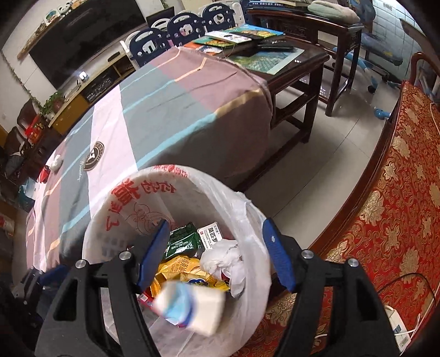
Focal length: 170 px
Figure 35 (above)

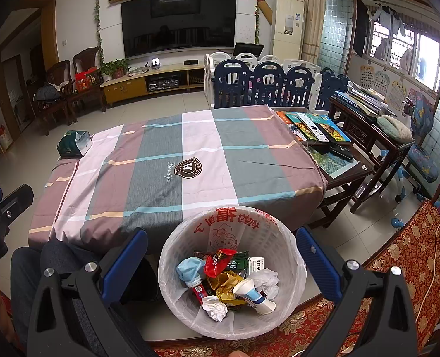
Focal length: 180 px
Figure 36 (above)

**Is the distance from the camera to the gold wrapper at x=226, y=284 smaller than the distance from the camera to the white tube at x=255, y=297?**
No

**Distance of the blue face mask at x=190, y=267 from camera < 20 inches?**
Yes

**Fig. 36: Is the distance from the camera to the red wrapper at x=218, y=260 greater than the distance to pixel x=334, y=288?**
Yes

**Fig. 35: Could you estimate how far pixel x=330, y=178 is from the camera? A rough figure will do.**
It's about 24 inches away.

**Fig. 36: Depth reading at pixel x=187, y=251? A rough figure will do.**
I'd estimate 15 inches.

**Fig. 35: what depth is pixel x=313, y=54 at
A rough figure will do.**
The camera is 12 inches from pixel x=313, y=54.

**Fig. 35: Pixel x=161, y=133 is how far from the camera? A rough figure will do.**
Approximately 11 inches.

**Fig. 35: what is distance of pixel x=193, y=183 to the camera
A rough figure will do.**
The camera is 8 inches from pixel x=193, y=183.

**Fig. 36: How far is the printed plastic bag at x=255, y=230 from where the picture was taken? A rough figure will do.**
16 inches from the camera.

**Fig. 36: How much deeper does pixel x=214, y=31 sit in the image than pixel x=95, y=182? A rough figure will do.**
Around 61 inches, I think.

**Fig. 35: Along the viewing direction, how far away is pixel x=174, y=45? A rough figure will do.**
The camera is 46 inches from pixel x=174, y=45.

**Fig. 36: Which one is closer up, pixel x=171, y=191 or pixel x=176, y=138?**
The closer one is pixel x=171, y=191.

